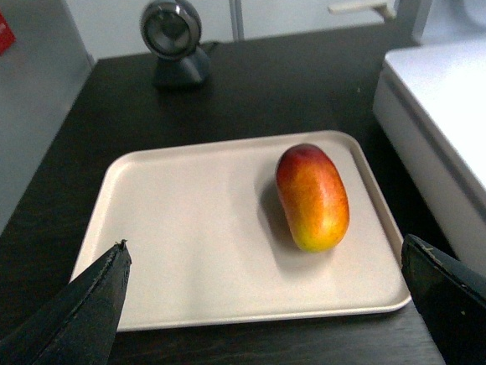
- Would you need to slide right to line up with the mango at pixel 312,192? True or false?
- True.
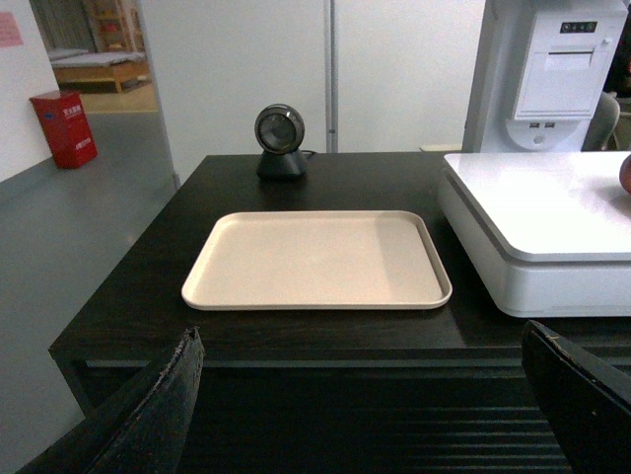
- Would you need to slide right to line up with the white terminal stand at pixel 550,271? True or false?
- True.
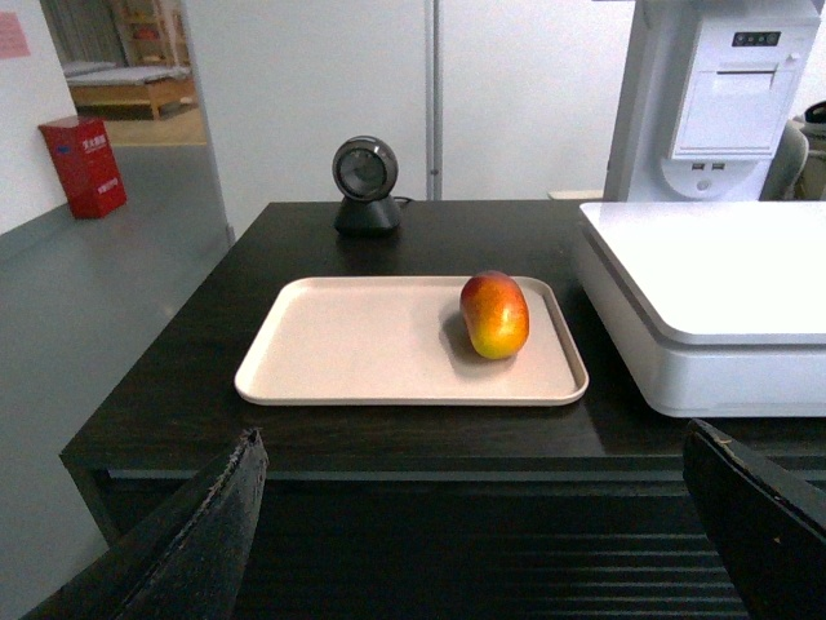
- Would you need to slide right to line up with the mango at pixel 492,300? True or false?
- True.
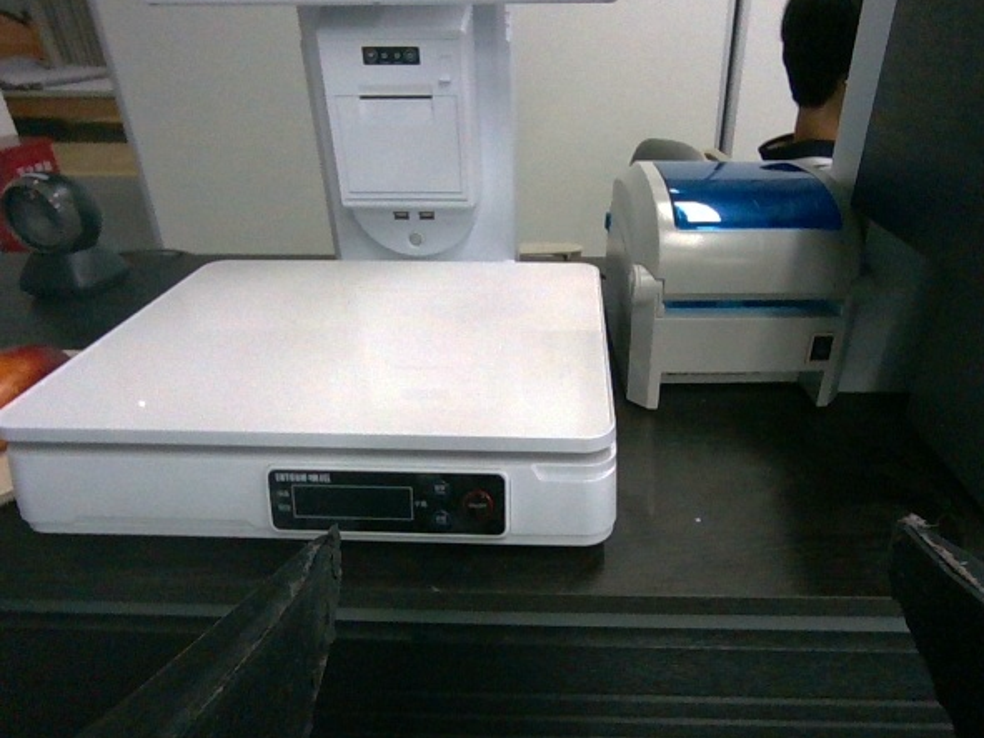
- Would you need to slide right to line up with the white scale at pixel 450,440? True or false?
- False.
